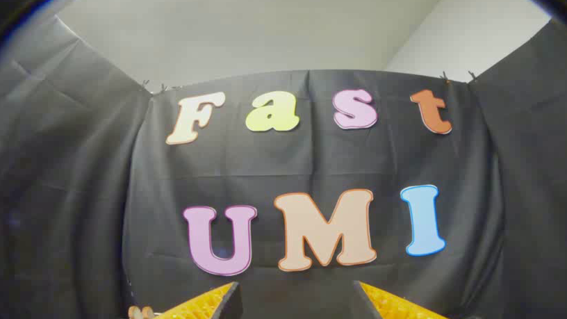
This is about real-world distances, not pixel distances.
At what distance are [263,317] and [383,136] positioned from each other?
0.942 metres

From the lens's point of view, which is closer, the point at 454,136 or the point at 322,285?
the point at 322,285

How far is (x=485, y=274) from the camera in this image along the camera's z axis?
527mm

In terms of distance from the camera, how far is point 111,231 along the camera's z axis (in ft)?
2.461

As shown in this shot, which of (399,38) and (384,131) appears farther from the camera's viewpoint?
(399,38)

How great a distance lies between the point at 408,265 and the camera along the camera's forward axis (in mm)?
639

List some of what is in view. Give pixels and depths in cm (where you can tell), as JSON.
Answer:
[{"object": "white ceiling", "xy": [270, 12]}, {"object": "black cloth wall", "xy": [313, 165], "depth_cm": 86.3}]

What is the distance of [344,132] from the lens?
91.9cm

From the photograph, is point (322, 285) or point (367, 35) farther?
point (367, 35)

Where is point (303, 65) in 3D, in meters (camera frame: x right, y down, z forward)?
(0.215, -1.344, 2.598)

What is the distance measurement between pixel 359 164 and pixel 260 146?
1.312 ft

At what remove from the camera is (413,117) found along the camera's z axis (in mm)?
909

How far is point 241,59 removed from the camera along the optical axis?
2467mm

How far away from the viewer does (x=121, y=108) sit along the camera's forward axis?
3.346ft

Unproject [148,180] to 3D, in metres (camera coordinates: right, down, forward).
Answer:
(-0.620, 0.082, 0.910)

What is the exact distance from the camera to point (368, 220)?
0.734 metres

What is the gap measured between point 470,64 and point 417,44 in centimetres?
92.8

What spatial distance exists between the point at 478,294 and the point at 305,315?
74.1 centimetres
